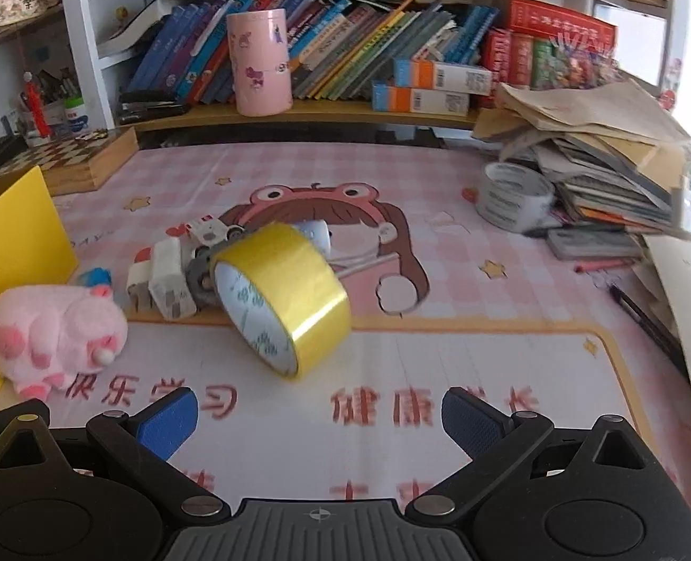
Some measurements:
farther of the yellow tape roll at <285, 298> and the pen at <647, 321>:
The pen.
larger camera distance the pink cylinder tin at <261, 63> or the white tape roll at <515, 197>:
The pink cylinder tin.
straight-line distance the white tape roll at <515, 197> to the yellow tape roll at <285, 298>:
10.6 inches.
